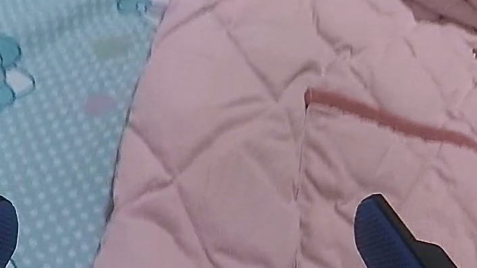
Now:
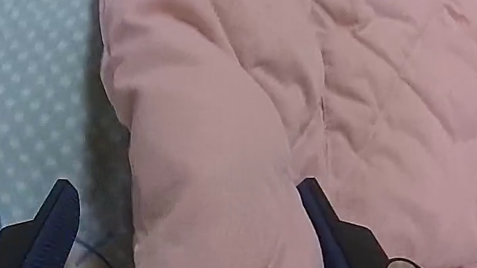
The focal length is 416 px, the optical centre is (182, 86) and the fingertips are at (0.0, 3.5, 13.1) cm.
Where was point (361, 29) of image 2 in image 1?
[343, 203]
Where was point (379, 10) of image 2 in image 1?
[364, 184]
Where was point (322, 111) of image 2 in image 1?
out of view
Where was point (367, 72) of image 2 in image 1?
[339, 243]
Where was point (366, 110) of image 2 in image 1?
out of view
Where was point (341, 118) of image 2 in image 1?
out of view
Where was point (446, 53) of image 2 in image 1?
[424, 219]
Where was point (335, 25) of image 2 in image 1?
[320, 199]
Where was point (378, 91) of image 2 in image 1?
[346, 260]
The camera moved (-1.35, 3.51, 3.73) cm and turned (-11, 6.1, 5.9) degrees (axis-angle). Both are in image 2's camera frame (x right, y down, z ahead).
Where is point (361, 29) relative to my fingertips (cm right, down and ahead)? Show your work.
In image 1: (343, 203)
Lens distortion: too large to triangulate
Depth by eye ~ 15.7 cm
Right of the camera ~ 7.3 cm
Down from the camera ~ -2.3 cm
From the fingertips = (right, down, depth) - fingertips = (7.3, -2.3, 15.7) - (0.0, 3.5, 13.1) = (7.3, -5.8, 2.6) cm
Between the fingers? no
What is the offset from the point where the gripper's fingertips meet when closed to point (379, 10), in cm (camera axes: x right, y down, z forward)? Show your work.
In image 1: (364, 184)
Lens distortion: too large to triangulate
Depth by eye ~ 16.4 cm
Right of the camera ~ 8.5 cm
Down from the camera ~ -3.3 cm
From the fingertips = (right, down, depth) - fingertips = (8.5, -3.3, 16.4) - (0.0, 3.5, 13.1) = (8.5, -6.8, 3.3) cm
Between the fingers? no
